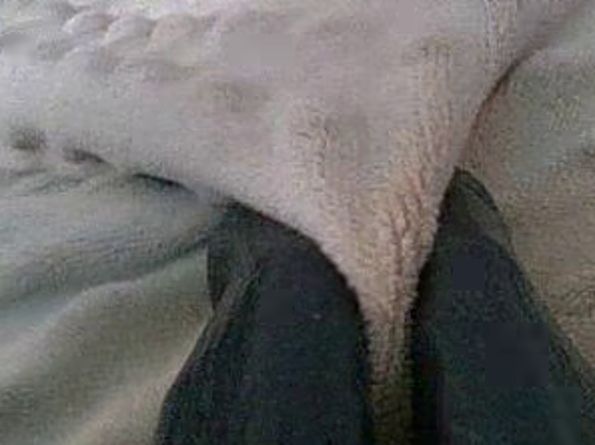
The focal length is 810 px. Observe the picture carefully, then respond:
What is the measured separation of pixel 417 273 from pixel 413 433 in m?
0.01

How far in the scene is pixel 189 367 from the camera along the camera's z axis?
0.07m

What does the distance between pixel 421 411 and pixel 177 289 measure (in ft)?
0.15

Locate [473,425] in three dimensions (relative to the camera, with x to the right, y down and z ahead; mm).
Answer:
(13, 15, 62)

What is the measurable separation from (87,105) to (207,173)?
0.108ft

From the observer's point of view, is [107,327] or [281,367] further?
[107,327]

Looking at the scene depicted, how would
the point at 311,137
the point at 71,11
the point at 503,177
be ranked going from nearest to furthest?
the point at 311,137
the point at 503,177
the point at 71,11

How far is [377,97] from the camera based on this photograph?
3.66 inches

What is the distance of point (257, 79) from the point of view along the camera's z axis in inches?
4.23

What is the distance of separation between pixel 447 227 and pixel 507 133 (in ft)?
0.15

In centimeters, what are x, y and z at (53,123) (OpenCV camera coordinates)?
(-3.7, -1.5, 12.3)

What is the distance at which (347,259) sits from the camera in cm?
7.2

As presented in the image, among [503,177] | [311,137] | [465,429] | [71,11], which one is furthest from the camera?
[71,11]

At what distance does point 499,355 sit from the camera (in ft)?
0.21

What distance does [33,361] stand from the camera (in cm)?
9.4

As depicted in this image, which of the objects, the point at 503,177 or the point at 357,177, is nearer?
the point at 357,177

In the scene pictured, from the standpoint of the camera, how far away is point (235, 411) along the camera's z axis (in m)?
0.06

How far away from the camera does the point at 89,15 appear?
6.06 inches

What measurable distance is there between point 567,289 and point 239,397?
0.05 m

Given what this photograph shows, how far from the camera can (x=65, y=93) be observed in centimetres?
12.4

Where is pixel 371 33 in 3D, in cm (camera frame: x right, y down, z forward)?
(1.0, -2.7, 11.2)

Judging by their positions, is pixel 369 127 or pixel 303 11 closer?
pixel 369 127
